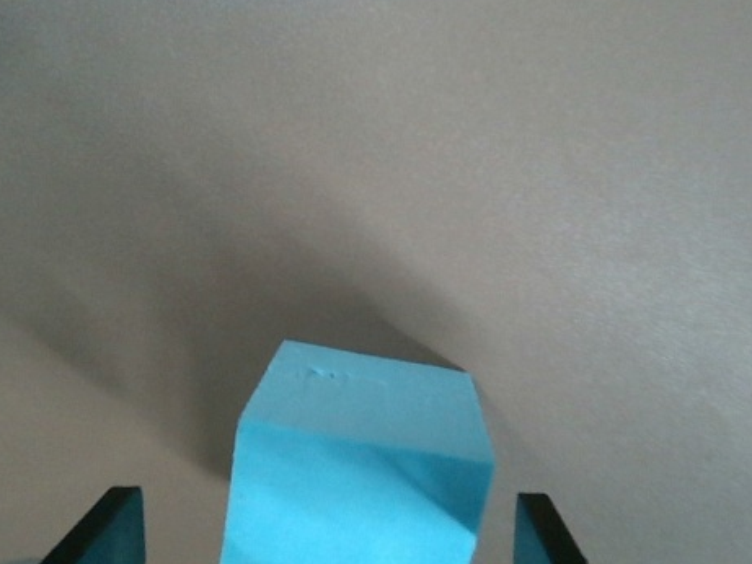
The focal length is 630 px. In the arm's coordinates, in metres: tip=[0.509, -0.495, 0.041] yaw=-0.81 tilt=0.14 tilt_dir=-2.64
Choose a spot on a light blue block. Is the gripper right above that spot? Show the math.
Light blue block: pixel (351, 524)
Going straight down, the gripper lands at: (330, 524)
Offset right in the image ≈ 0.006 m
Offset up in the image ≈ 0.009 m
Image right, in the arm's axes = (cos(yaw), sin(yaw)) = (cos(-0.81), sin(-0.81)) = (0.689, -0.724)
Image up, in the arm's axes = (-sin(yaw), cos(yaw)) = (0.724, 0.689)
Move = offset right × image right + offset up × image up = 0.006 × (0.689, -0.724) + 0.009 × (0.724, 0.689) = (0.011, 0.002) m
Target = tip + move = (0.509, -0.495) + (0.011, 0.002) = (0.520, -0.493) m
Length of the move = √(0.011² + 0.002²) = 0.011 m
Lined up (within 0.02 m)? 0.011 < 0.02, so yes
